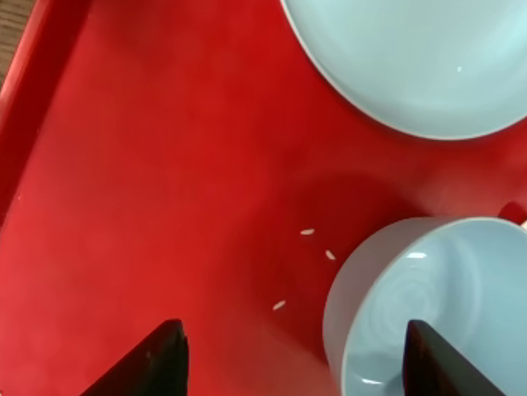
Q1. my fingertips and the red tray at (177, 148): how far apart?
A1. 0.131 metres.

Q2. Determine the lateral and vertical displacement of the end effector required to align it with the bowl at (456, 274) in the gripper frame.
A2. 0.083 metres right and 0.095 metres down.

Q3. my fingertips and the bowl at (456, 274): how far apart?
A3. 0.191 metres.

